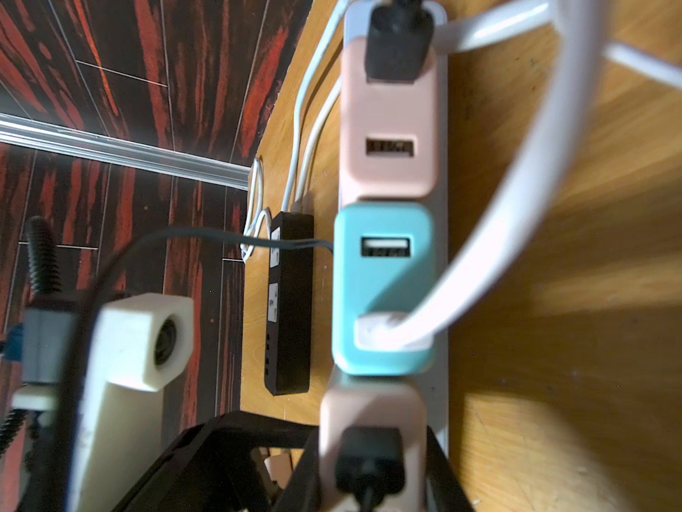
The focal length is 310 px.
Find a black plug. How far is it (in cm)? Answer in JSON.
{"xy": [369, 465], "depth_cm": 6.6}
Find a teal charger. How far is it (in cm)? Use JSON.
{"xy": [384, 232], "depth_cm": 7.9}
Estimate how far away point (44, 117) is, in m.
0.55
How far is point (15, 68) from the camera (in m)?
0.44
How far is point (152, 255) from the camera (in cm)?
64.6
